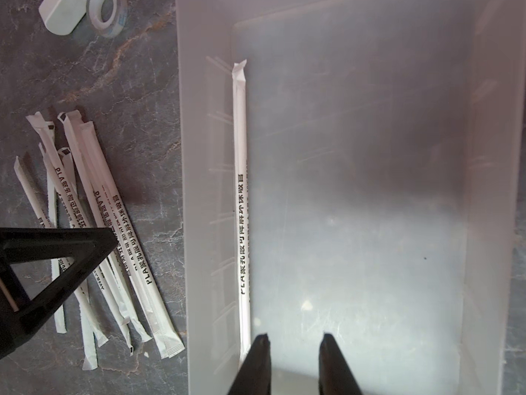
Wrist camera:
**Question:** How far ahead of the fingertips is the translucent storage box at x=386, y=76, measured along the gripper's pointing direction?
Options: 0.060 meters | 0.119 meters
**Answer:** 0.119 meters

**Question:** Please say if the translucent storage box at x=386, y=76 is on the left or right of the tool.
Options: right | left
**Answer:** right

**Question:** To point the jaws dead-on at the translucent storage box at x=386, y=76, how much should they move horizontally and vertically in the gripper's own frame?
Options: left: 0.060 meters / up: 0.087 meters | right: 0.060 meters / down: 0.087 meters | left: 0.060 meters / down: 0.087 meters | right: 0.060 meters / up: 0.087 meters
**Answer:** right: 0.060 meters / up: 0.087 meters

